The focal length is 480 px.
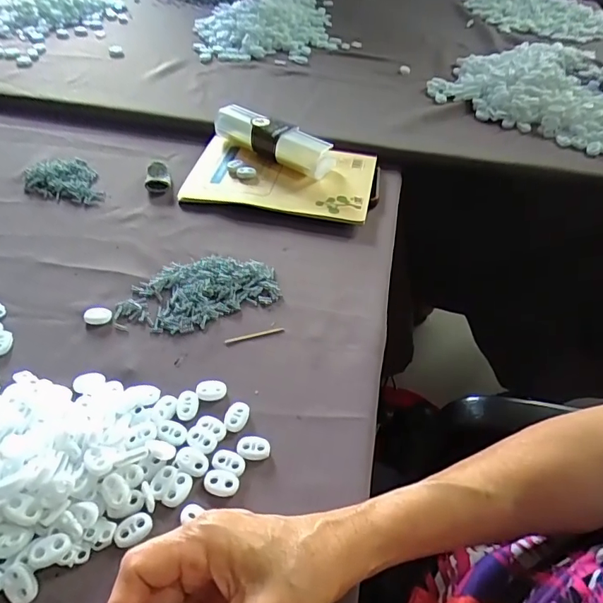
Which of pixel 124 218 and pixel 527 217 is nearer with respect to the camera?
pixel 124 218

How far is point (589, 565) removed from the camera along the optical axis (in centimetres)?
26.0

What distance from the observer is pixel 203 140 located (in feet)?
2.016

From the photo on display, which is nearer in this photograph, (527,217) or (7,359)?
(7,359)

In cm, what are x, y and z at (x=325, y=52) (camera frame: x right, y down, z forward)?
(4.3, -44.0, 84.5)

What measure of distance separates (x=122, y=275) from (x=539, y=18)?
3.468 feet

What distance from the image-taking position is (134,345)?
0.392 meters

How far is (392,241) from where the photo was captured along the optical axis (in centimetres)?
49.6

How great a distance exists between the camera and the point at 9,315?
0.411 m

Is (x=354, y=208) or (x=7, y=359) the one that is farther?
(x=354, y=208)

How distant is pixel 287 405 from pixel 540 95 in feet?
1.914

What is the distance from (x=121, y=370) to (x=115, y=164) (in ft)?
1.060

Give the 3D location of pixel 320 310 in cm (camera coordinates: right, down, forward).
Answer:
(1.7, 0.8, 42.8)

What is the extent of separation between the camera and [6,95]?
2.242ft

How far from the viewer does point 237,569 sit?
0.224 m

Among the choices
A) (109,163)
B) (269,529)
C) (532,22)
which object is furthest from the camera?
(532,22)

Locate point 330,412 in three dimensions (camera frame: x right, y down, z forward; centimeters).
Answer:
(2.2, 8.2, 35.3)

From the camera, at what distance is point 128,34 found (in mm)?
872

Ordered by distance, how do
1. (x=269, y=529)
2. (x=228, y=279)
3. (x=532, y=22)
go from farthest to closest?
1. (x=532, y=22)
2. (x=228, y=279)
3. (x=269, y=529)

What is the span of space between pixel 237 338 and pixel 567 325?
56.3cm

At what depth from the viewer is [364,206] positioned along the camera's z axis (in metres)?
0.522

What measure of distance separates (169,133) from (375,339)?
0.412 m

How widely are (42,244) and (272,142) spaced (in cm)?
27.4
